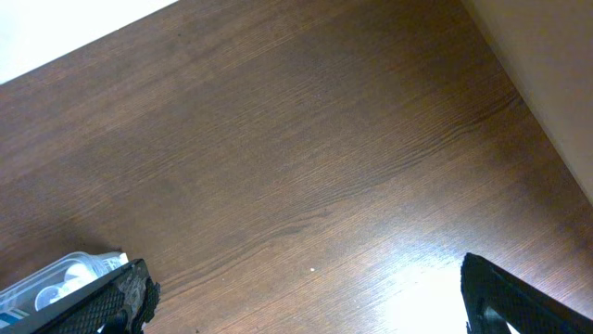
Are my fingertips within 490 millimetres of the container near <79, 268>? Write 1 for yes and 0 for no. 1
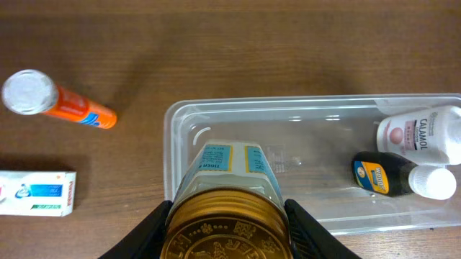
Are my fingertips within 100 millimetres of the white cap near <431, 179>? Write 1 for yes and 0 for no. 0
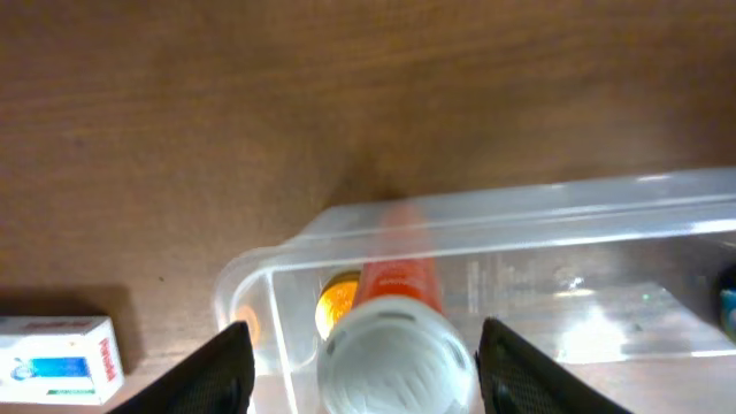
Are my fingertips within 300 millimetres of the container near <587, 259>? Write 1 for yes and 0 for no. 1
